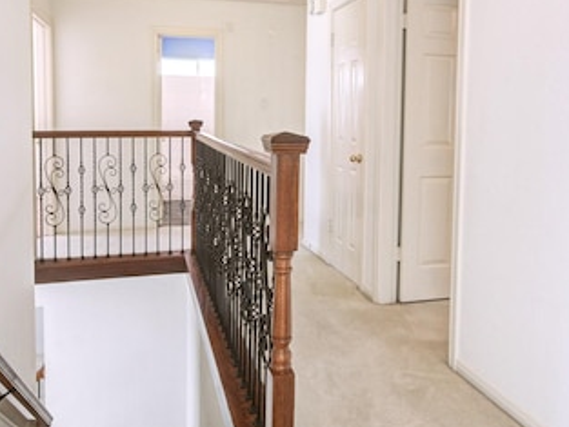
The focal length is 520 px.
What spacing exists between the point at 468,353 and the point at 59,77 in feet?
15.0

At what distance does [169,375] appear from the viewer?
4.92m

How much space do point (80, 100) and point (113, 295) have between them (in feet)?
6.67

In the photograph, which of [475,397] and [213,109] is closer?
[475,397]

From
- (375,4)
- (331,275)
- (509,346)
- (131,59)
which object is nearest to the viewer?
(509,346)

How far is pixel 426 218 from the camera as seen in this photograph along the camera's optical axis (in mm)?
3325

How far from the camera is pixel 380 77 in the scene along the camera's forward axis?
3.11 metres

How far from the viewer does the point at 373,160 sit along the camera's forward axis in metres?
3.25

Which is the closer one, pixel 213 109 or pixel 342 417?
pixel 342 417

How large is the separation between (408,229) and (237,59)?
10.3ft

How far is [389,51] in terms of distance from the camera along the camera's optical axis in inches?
120

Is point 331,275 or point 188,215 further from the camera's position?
point 188,215

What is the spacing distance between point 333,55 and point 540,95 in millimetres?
2214

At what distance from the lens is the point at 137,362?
15.8 feet

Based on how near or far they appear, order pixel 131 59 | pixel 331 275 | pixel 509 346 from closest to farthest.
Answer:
pixel 509 346
pixel 331 275
pixel 131 59

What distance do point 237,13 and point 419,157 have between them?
3153 millimetres

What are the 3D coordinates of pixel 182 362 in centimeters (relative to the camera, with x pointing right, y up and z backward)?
(-91, -131, -494)

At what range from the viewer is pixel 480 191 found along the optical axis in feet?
7.50

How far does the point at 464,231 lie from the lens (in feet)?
7.93

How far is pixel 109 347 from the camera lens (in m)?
4.73

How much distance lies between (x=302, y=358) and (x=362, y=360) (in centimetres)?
29

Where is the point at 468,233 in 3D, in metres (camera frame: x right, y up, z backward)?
(0.85, -0.08, -2.40)

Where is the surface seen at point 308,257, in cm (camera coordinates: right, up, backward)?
(20, -34, -440)
